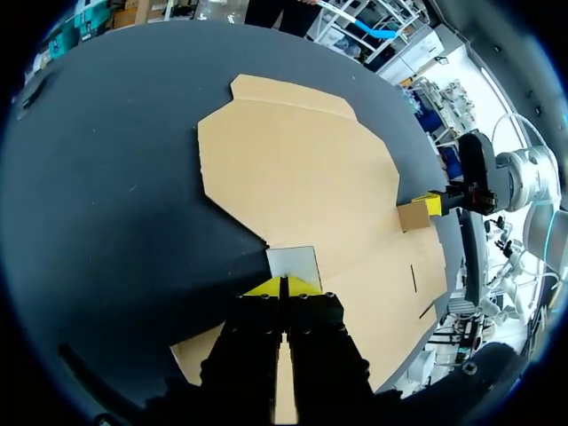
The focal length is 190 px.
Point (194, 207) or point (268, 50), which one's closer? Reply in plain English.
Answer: Measured from the camera, the closer of point (268, 50) and point (194, 207) is point (194, 207).
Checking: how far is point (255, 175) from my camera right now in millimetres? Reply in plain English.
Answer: The range from the camera to point (255, 175) is 140 mm.
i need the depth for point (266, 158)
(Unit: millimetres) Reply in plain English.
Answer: In camera coordinates, point (266, 158) has a depth of 149 mm.
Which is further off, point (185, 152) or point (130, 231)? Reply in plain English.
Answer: Ranking point (185, 152) and point (130, 231) by depth, the farther comes out as point (185, 152).
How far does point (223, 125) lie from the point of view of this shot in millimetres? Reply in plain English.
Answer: The distance between the lens and point (223, 125) is 140 mm.
